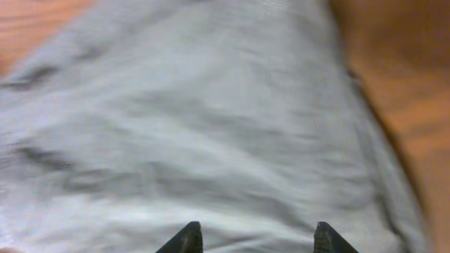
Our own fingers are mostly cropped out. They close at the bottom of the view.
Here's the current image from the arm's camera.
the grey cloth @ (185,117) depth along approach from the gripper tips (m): 0.19
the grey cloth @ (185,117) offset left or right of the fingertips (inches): 3 to the left
